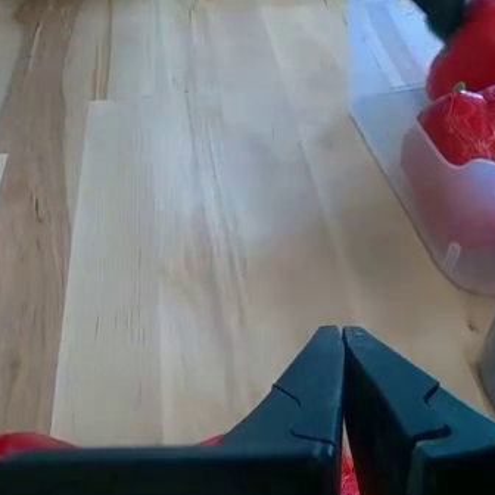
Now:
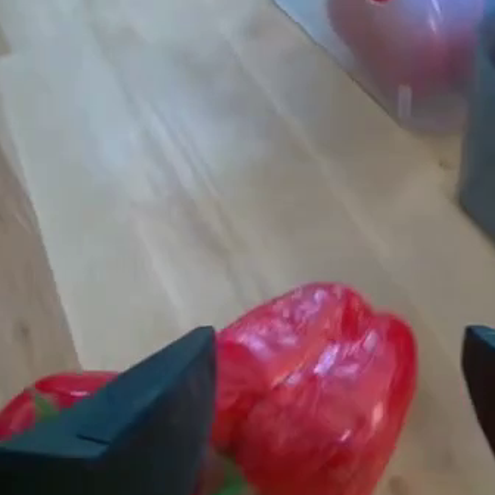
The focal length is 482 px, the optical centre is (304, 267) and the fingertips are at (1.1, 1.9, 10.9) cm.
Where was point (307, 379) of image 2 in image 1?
out of view
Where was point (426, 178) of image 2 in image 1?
[452, 335]
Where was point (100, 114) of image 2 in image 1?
[165, 178]
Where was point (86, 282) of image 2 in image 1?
[90, 336]
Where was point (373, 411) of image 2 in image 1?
out of view
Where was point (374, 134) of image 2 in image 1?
[412, 276]
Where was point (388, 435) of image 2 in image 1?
out of view
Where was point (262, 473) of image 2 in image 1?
out of view
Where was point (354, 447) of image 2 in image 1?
out of view
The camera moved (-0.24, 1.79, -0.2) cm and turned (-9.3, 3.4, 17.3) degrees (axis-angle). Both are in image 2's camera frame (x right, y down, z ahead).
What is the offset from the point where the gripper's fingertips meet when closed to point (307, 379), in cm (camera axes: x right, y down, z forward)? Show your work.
Match in image 1: out of view, so can't triangulate
Depth by eye ~ 13.1 cm
Right of the camera = (x - centre x) * depth / focal length = (307 - 304) * 13.1 / 482 = 0.1 cm
Down from the camera = (y - centre y) * depth / focal length = (379 - 267) * 13.1 / 482 = 3.0 cm
Offset = (right, down, depth) - fingertips = (0.1, 3.0, 13.1) - (1.1, 1.9, 10.9) = (-1.0, 1.1, 2.2) cm
Between the fingers? no
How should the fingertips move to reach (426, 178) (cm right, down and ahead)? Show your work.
Match in image 1: (452, 335)
Lens distortion: small
With the camera's turn undone = (452, 335) rotated by (9.3, -3.4, -17.3) degrees = (423, 215)
Shift in y = 215 - 178 = 37 px
Pixels from centre = 215 - 267 = -52 px
Depth = (focal length * move down - pixels from centre * move ahead) / shift = (482 * 1.79 - (-52) * (-0.2)) / 37 = (862.78 - 10.4) / 37 = 852.38 / 37 = 23.0 cm
Right of the camera = (x - centre x) * depth / focal length = (426 - 304) * 23.0 / 482 = 5.8 cm
Down from the camera = (y - centre y) * depth / focal length = (178 - 267) * 23.0 / 482 = -4.2 cm
Offset = (right, down, depth) - fingertips = (5.8, -4.2, 23.0) - (1.1, 1.9, 10.9) = (4.7, -6.1, 12.1) cm
Between the fingers? no
